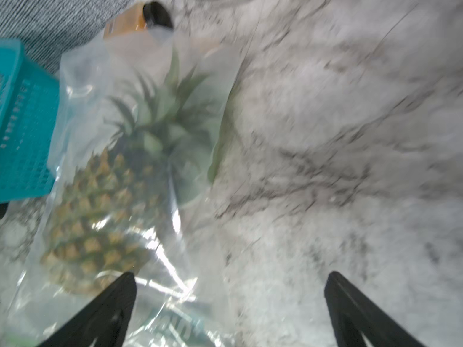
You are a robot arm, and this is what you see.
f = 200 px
Question: After mirroring the image left-to-right, is the pineapple at [110, 218] on the left or right side?
Answer: Right.

Question: Sliding the pineapple at [110, 218] straight sideways out of the frame, which way is the longer trip, right or left?
Answer: Right.

